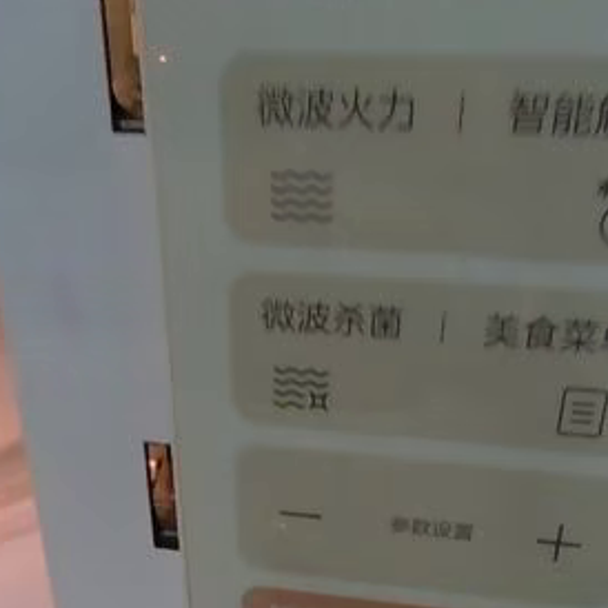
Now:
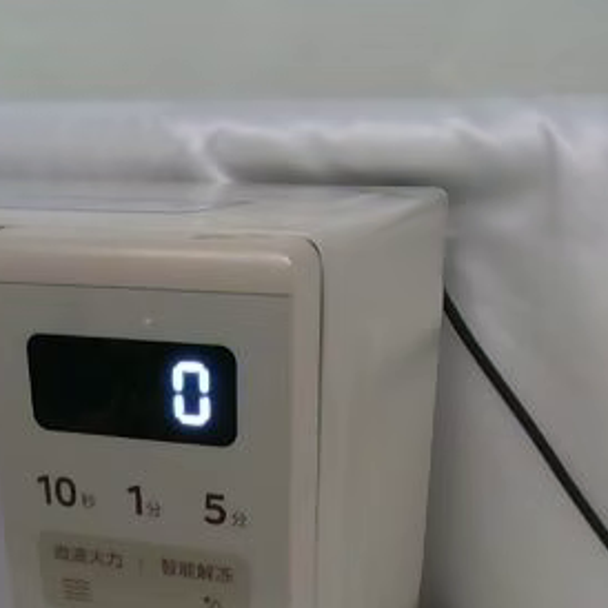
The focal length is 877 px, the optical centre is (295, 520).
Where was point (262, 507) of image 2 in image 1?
out of view
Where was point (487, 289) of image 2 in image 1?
out of view
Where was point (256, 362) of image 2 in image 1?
out of view
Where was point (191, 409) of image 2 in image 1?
out of view
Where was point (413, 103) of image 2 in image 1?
out of view
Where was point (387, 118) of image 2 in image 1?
out of view
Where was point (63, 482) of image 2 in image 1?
out of view
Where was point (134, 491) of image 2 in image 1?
out of view
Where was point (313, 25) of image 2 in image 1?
out of view
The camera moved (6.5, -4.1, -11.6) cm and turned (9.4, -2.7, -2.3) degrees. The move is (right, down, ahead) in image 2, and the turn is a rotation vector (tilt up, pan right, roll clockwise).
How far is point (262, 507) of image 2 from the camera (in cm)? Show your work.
Match in image 1: out of view, so can't triangulate
Estimated depth ≈ 20.8 cm
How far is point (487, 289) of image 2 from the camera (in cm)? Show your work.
Match in image 1: out of view, so can't triangulate
Estimated depth ≈ 45.6 cm
